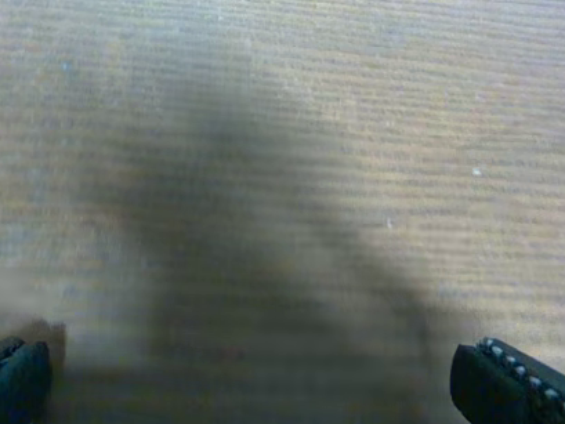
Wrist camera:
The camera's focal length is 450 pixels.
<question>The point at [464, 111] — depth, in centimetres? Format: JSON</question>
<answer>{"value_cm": 15.6}</answer>
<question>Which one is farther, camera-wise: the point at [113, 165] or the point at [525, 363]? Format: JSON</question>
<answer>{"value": "point at [113, 165]"}</answer>
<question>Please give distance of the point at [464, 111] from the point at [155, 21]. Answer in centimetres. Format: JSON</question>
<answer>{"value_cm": 10.9}</answer>
